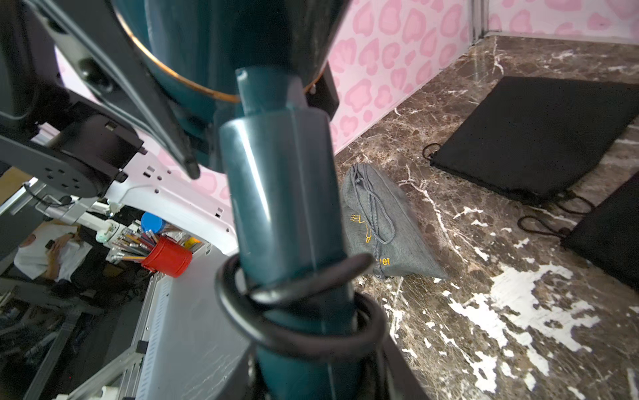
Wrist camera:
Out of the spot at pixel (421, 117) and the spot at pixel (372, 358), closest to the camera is the spot at pixel (372, 358).
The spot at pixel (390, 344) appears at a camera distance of 77 millimeters.
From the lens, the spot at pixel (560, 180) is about 314 millimeters away.
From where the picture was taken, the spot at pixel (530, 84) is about 431 millimeters away.
